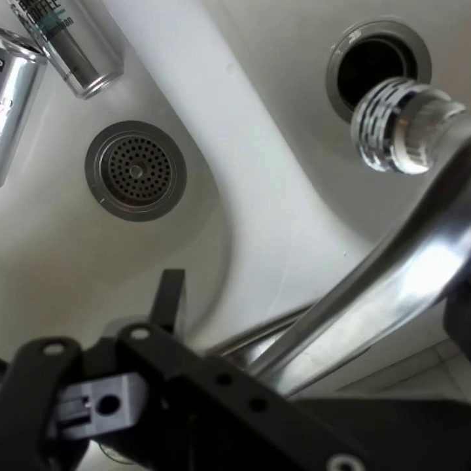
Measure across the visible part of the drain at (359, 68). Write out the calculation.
Physical span ≈ 11.2 cm
Edge pixels: (326, 85), (422, 39)
Span in pixels = sqrt((422 - 326)^2 + (85 - 39)^2) = 106 px
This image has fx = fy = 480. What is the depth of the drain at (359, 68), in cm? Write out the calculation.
Depth = focal length * physical span / span in pixels = 480 * 11.2 / 106 = 50.7 cm
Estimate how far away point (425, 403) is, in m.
0.096
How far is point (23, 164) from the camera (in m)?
0.539
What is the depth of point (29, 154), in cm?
53.5
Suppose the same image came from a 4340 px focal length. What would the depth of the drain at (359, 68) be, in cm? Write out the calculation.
Depth = focal length * physical span / span in pixels = 4340 * 11.2 / 106 = 458.6 cm
